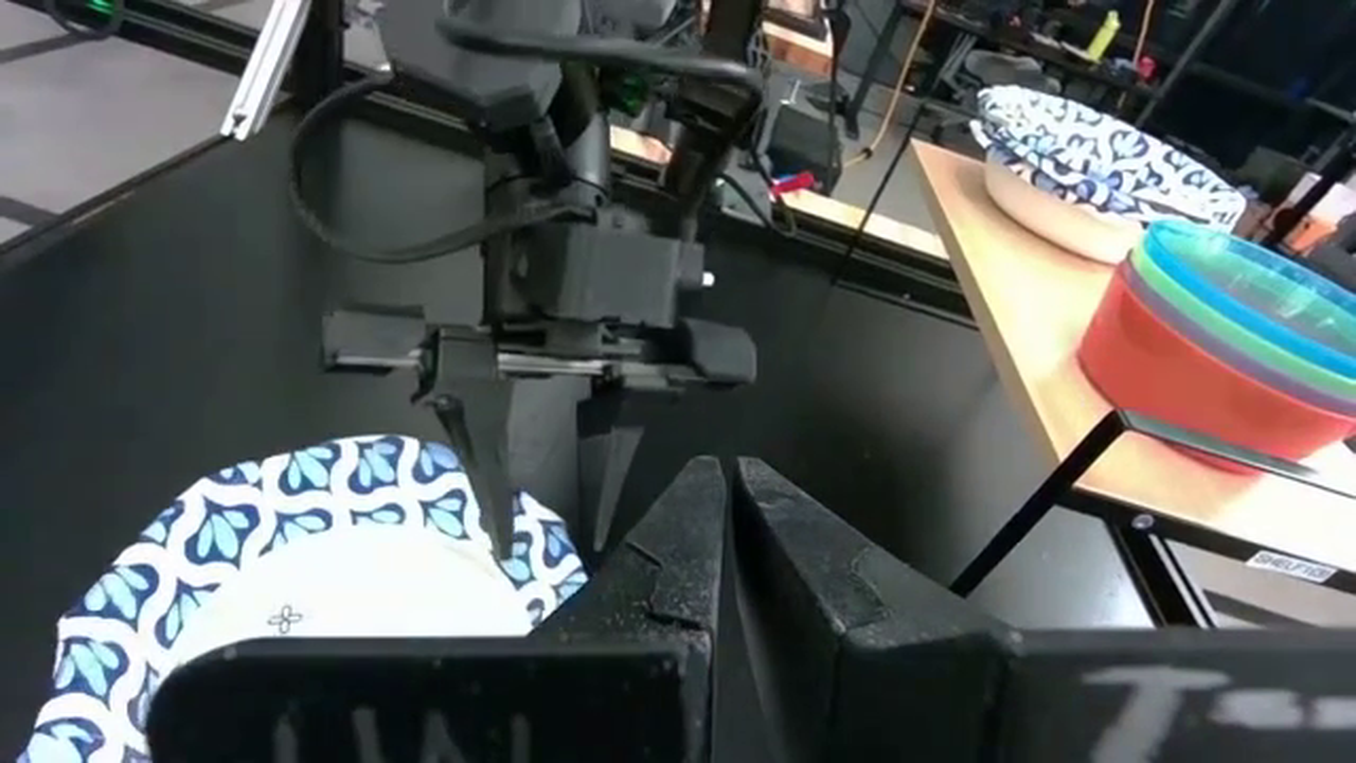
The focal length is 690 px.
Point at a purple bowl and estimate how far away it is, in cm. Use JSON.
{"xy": [1236, 359], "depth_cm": 26.4}
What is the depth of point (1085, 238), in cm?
43.3
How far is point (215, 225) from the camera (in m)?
0.467
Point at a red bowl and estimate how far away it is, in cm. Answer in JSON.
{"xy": [1151, 371], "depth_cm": 29.3}
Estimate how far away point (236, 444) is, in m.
0.342
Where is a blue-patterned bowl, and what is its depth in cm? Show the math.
Location: (1104, 166)
Edge pixels: (981, 112), (1236, 222)
Size in the image = sqrt((1236 - 981)**2 + (222 - 112)**2) = 278 px
Actual size ~ 16.6 cm
Depth = focal length * actual size / size in the image = 690 * 16.6 / 278 = 41.2 cm
